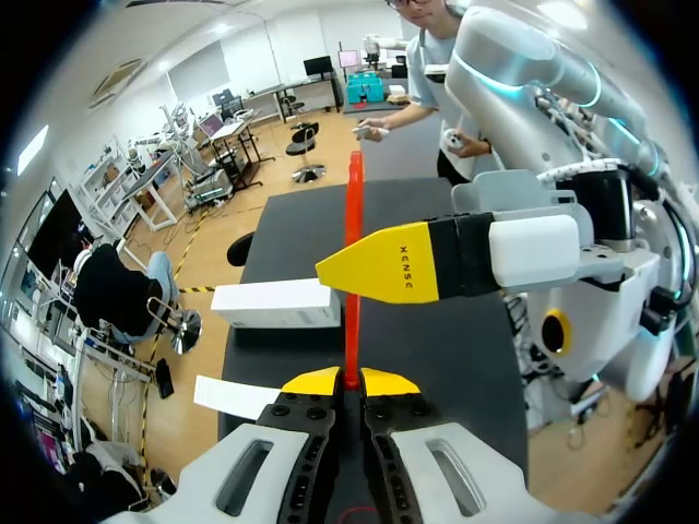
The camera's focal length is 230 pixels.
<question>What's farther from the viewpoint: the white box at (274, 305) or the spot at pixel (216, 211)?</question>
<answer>the spot at pixel (216, 211)</answer>
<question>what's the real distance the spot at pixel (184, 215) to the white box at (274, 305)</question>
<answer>around 10 ft</answer>
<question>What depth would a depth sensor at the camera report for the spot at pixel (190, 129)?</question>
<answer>around 6 ft</answer>
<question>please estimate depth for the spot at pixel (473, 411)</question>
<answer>around 1 ft</answer>
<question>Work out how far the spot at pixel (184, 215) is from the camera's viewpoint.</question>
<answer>around 8 ft</answer>
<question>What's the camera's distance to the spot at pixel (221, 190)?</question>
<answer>around 7 ft</answer>
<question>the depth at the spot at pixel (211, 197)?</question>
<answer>around 7 ft</answer>
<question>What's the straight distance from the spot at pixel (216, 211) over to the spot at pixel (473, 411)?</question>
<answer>around 9 ft</answer>
